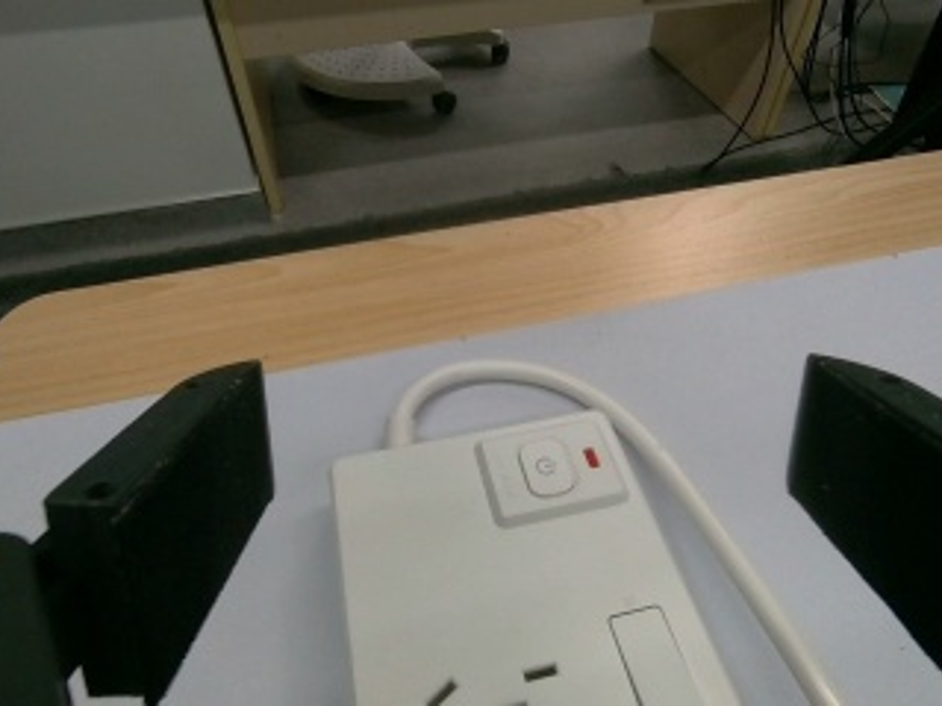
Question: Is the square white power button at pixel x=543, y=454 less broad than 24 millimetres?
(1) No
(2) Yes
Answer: 2

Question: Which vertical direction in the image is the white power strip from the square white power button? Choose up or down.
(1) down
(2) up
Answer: 1

